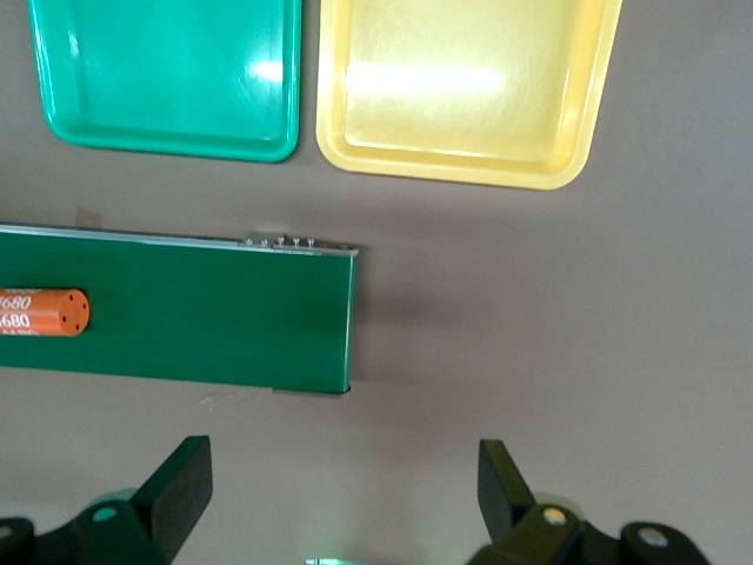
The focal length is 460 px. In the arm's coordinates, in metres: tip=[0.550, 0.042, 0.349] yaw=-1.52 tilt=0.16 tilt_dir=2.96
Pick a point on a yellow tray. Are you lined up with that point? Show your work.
Yellow tray: pixel (466, 91)
Spot straight below the gripper: (378, 251)
Offset right in the picture ≈ 0.088 m
Offset up in the picture ≈ 0.164 m
Picture right, in the arm's axes = (cos(yaw), sin(yaw)) = (cos(-1.52), sin(-1.52)) = (0.051, -0.999)
Picture up, in the arm's axes = (-sin(yaw), cos(yaw)) = (0.999, 0.051)
Move = offset right × picture right + offset up × picture up = 0.088 × (0.051, -0.999) + 0.164 × (0.999, 0.051) = (0.168, -0.080) m
Target = tip + move = (0.550, 0.042) + (0.168, -0.080) = (0.718, -0.038) m
Distance to move = √(0.168² + (-0.080)²) = 0.186 m
Lined up (within 0.02 m)? 0.186 ≥ 0.02, so no
